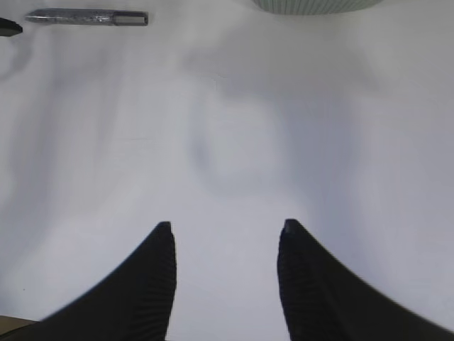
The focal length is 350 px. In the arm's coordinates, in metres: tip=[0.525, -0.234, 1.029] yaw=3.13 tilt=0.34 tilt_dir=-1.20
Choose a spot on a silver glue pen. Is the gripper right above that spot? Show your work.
Silver glue pen: at (45, 15)
Going straight down, the gripper lands at: (250, 155)
Gap right in the image ≈ -0.213 m
Gap up in the image ≈ 0.143 m
Image right, in the arm's axes = (cos(yaw), sin(yaw)) = (cos(3.13), sin(3.13)) = (-1.000, 0.012)
Image up, in the arm's axes = (-sin(yaw), cos(yaw)) = (-0.012, -1.000)
Move = gap right · image right + gap up · image up = -0.213 · (-1.000, 0.012) + 0.143 · (-0.012, -1.000) = (0.211, -0.146) m
Target = tip + move = (0.525, -0.234) + (0.211, -0.146) = (0.736, -0.380) m
Distance to move = √(0.211² + (-0.146)²) = 0.257 m
Lined up (within 0.02 m)? 0.257 ≥ 0.02, so no
